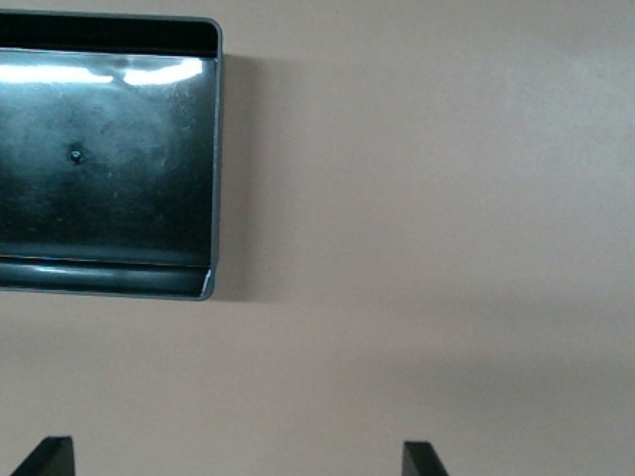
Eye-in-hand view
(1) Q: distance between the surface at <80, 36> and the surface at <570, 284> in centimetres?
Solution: 56.1
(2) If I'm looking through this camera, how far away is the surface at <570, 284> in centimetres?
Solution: 61.6
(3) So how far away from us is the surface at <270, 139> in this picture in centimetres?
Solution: 57.8
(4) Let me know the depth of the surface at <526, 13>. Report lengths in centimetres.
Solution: 57.3
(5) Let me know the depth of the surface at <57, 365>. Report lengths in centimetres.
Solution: 59.9
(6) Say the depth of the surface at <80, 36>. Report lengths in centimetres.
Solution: 51.8
